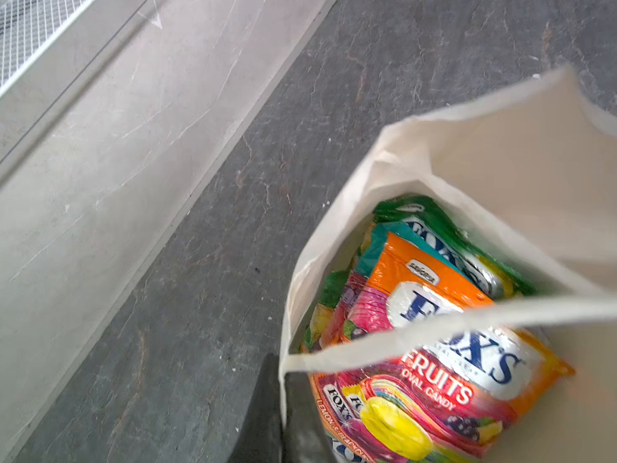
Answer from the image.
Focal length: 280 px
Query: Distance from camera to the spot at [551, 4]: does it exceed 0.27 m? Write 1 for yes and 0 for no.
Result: 1
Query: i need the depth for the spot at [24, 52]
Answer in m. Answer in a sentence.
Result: Looking through the camera, the spot at [24, 52] is about 0.185 m away.
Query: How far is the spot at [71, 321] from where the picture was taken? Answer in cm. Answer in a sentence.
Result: The spot at [71, 321] lies at roughly 40.4 cm from the camera.
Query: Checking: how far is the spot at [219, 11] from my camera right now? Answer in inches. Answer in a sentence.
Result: The spot at [219, 11] appears at a camera distance of 15.8 in.
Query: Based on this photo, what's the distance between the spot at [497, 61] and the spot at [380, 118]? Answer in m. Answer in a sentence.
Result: The real-world distance between the spot at [497, 61] and the spot at [380, 118] is approximately 0.180 m.
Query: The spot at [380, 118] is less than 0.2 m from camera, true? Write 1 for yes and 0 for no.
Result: 0
